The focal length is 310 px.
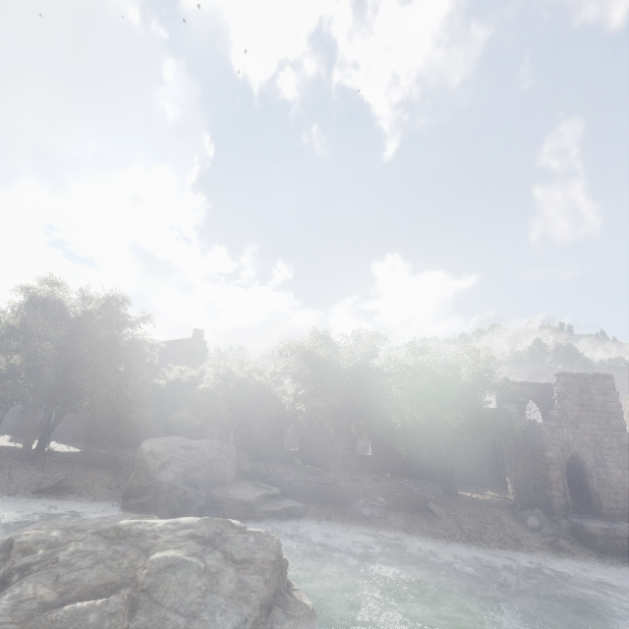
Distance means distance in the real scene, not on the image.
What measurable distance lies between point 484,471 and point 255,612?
114 feet

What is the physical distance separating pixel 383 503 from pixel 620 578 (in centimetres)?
1201

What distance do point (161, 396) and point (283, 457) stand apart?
17.0 meters

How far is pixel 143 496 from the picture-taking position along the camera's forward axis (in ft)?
51.9

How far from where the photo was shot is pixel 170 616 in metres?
7.47

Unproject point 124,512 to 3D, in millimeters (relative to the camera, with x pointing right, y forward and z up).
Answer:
(-9368, 15492, -9755)

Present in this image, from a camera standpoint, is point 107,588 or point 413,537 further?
point 413,537

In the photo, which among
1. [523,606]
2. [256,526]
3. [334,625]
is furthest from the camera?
[256,526]

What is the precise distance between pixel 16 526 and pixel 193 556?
10841 millimetres

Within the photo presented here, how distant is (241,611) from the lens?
7.84 meters

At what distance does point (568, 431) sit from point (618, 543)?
21.6ft

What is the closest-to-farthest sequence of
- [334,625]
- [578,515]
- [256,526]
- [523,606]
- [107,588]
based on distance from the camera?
[107,588], [334,625], [523,606], [256,526], [578,515]

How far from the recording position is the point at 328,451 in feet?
76.9

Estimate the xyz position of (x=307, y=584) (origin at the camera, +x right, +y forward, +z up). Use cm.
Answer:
(-31, 1302, -1117)

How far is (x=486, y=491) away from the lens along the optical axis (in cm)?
2923

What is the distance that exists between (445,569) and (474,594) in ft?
5.45

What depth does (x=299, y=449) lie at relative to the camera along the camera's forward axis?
35.7 m

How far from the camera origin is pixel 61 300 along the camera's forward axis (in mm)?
21016

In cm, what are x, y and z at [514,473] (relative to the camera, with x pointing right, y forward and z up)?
(1665, 2619, -1322)

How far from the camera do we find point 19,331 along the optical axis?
19391 mm

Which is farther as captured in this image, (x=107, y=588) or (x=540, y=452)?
(x=540, y=452)

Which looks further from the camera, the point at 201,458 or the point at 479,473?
the point at 479,473

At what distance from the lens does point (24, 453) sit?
19.7 meters
